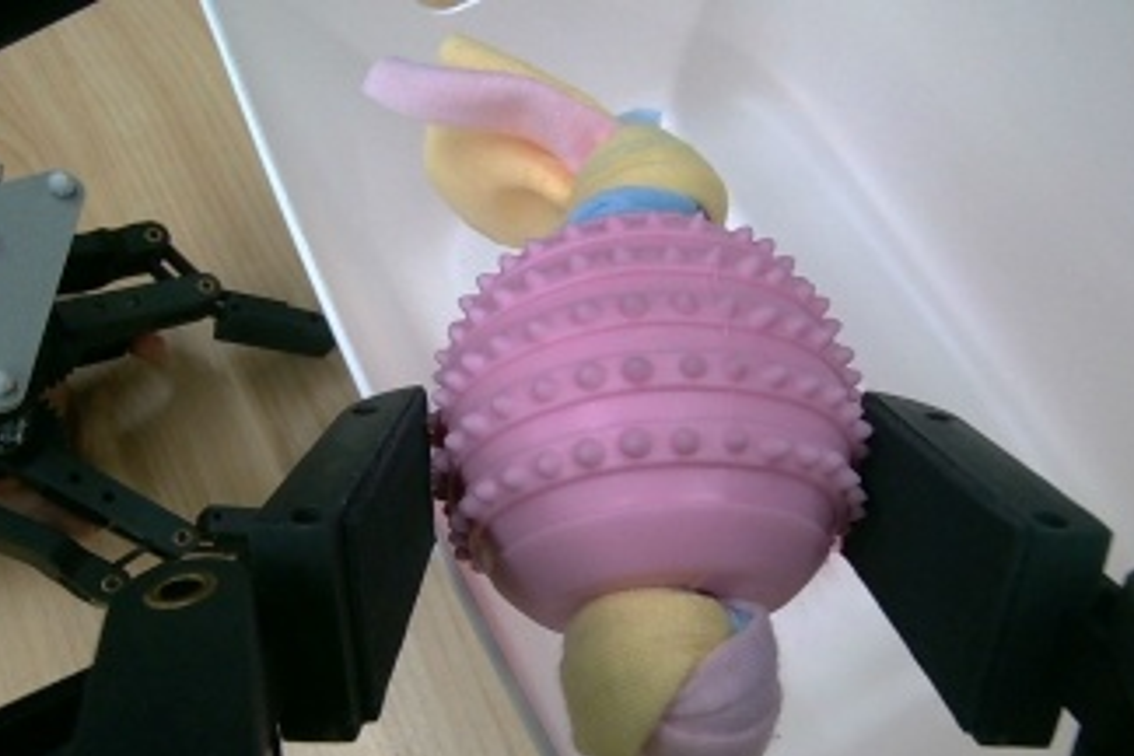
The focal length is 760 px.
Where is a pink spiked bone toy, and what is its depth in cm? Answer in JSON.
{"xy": [649, 435], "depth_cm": 7.7}
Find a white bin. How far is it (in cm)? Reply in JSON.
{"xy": [1027, 169], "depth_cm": 21.1}
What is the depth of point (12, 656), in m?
0.267
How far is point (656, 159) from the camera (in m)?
0.104
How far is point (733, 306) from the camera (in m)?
0.082
